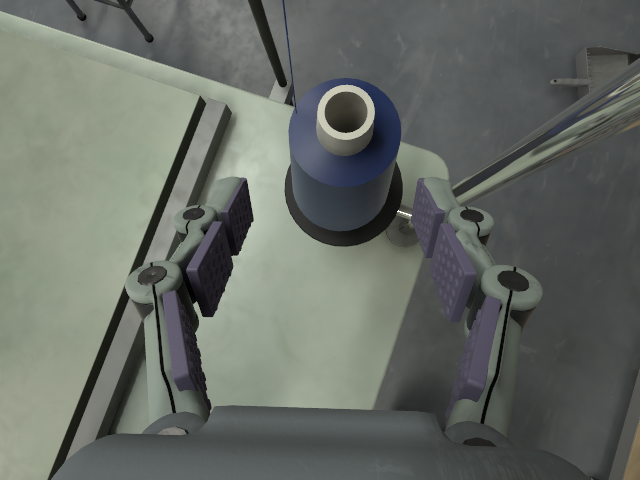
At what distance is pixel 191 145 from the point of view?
0.344m

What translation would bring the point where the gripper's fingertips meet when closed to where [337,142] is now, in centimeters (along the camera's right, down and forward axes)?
(0.3, -3.1, 0.2)

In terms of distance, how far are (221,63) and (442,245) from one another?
132.4 centimetres

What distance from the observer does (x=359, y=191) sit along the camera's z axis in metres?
0.166

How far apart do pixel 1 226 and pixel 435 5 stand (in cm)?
139.3

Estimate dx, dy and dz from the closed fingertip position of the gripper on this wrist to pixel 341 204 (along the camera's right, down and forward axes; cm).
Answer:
(0.7, -0.9, 4.4)

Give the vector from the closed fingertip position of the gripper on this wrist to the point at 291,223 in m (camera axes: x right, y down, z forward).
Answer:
(-0.035, -0.007, 0.214)

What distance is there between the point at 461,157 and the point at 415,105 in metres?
0.241

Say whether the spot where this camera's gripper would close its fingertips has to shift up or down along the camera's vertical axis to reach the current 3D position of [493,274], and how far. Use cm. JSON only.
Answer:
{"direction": "down", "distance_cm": 2.0}

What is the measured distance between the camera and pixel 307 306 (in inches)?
13.58

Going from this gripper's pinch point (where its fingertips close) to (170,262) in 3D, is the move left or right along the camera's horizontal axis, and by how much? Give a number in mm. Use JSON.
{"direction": "left", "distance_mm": 49}

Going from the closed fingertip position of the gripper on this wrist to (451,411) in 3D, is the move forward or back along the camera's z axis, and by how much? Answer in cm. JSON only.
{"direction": "back", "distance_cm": 6.1}

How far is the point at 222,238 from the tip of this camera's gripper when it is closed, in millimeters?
47

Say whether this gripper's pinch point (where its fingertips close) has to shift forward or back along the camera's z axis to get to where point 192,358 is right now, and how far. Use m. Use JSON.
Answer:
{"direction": "back", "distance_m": 0.061}

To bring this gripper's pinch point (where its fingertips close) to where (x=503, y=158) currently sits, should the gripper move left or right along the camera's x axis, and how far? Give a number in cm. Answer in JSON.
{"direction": "right", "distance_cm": 6.8}

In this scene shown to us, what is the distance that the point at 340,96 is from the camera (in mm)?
143

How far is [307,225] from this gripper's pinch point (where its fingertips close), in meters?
0.128

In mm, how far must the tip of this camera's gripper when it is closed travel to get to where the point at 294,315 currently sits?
226

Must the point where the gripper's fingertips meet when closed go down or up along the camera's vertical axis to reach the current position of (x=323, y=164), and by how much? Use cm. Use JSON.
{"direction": "up", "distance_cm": 2.5}

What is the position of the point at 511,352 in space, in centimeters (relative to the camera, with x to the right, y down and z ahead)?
(4.6, 2.7, 8.0)
